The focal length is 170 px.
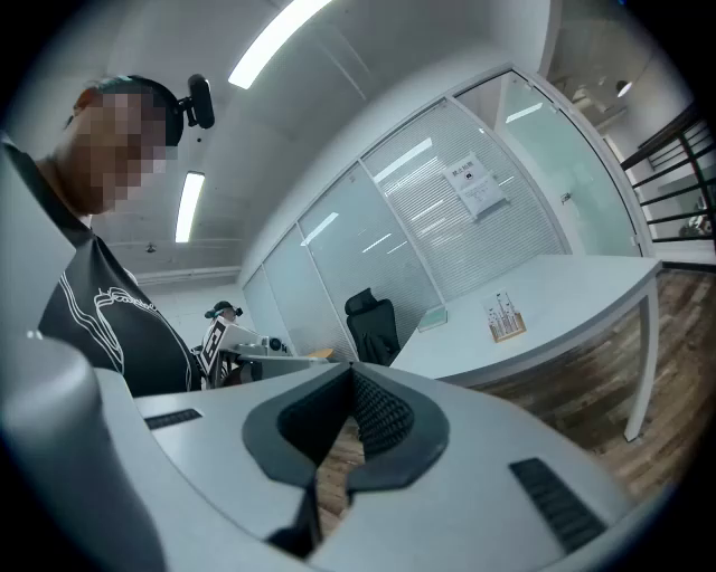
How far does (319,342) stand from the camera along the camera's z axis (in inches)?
87.28

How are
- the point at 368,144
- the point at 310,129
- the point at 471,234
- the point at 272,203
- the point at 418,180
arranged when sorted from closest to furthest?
the point at 471,234 → the point at 418,180 → the point at 368,144 → the point at 310,129 → the point at 272,203

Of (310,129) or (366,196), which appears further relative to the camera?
(310,129)

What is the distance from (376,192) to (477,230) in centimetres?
97.5

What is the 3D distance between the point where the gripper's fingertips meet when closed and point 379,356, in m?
1.252

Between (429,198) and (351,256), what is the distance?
0.935m

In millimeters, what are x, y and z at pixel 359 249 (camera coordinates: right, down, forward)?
(40, -346, 1713)

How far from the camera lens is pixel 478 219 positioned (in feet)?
3.638

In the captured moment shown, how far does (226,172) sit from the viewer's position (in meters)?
1.988

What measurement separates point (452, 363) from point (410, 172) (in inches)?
60.59

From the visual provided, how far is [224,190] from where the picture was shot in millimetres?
2226

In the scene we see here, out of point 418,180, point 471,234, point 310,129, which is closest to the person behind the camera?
point 471,234

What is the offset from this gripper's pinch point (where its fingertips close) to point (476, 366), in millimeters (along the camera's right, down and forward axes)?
(345, 183, 281)

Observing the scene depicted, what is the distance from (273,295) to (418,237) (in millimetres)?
2406

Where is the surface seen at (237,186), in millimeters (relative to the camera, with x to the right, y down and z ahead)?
(-2004, -1656, 2294)

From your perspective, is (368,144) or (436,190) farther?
(368,144)

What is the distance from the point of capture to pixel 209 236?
282.5cm

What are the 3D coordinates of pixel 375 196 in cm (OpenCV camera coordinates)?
(19.2, -85.8, 154.4)

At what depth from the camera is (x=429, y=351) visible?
2.169ft

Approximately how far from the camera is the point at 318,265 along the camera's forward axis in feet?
6.705

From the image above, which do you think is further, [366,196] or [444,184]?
[366,196]

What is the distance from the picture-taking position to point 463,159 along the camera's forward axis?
3.491ft

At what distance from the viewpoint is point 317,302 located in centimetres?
213.0

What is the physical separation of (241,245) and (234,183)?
4.445 feet

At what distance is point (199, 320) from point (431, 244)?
4104mm

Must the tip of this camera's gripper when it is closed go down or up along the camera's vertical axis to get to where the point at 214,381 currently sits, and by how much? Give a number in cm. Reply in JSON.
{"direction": "down", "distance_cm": 6.0}

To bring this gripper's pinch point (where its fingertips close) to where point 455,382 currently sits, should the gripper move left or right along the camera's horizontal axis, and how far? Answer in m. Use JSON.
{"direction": "right", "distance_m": 0.302}
